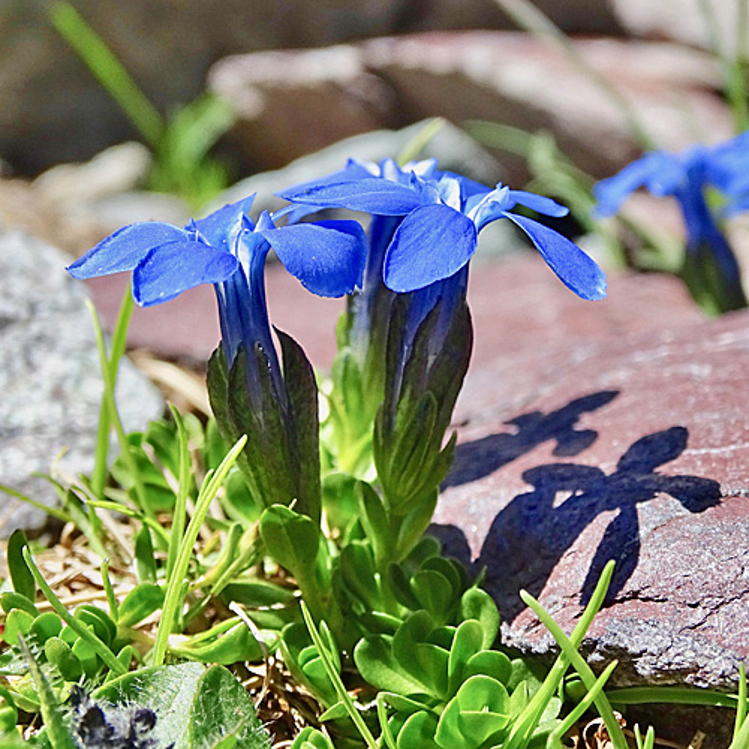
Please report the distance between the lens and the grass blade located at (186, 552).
10.4 centimeters

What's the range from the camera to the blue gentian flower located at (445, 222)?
10.0 centimeters

